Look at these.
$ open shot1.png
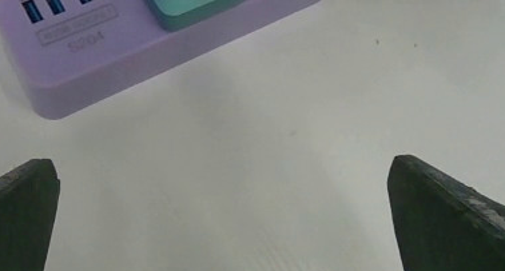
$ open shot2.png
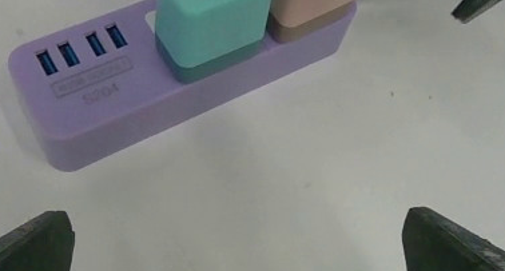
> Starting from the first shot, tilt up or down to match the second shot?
Up
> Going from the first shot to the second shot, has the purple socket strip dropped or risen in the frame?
Dropped
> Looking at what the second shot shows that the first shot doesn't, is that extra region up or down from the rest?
Up
